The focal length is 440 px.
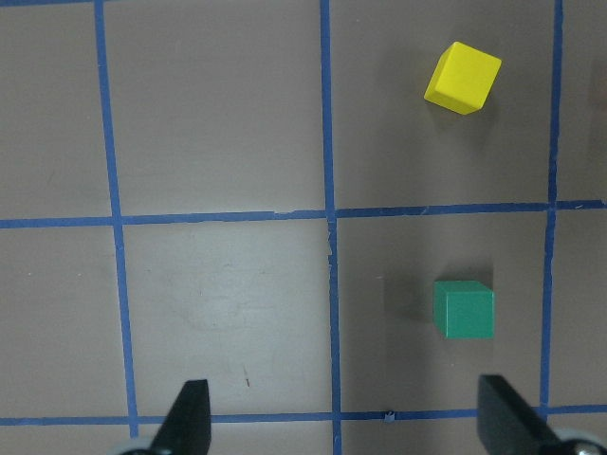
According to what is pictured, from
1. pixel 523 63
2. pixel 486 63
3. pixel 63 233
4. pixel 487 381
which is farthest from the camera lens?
pixel 63 233

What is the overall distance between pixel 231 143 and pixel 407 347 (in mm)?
301

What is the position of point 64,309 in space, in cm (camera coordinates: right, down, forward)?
(-27.7, 9.2, 50.2)

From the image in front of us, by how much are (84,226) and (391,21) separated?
0.40 m

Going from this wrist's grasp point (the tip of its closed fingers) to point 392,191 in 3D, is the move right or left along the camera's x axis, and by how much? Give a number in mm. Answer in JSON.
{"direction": "right", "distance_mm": 82}

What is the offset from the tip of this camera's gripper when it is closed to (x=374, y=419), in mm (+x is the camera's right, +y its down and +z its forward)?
(67, 164, 351)

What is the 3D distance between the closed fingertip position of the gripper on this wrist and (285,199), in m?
0.34

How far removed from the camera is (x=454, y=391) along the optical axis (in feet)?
1.66

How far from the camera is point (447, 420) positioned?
1.678 feet

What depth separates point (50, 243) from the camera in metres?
0.49

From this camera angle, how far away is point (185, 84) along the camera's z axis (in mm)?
469

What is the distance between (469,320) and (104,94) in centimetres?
45.0

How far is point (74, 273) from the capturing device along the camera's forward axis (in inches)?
19.56

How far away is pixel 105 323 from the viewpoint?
0.50 meters

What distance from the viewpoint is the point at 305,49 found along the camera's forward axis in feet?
1.52

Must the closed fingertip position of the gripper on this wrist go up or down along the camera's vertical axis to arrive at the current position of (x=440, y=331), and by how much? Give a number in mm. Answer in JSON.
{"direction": "down", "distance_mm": 58}

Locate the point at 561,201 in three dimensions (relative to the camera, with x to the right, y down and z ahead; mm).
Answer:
(278, -30, 478)

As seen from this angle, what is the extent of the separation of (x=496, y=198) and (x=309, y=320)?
246mm

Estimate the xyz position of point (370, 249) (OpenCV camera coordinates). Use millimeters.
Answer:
(71, 23, 488)

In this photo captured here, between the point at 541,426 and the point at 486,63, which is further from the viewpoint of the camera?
the point at 486,63

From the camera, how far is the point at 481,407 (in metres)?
0.14

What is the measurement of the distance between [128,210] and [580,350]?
0.53 meters

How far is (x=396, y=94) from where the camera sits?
46.7cm

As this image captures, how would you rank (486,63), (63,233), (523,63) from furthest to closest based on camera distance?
(63,233) → (523,63) → (486,63)

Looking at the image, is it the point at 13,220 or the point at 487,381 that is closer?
the point at 487,381

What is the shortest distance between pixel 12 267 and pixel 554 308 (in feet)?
2.01
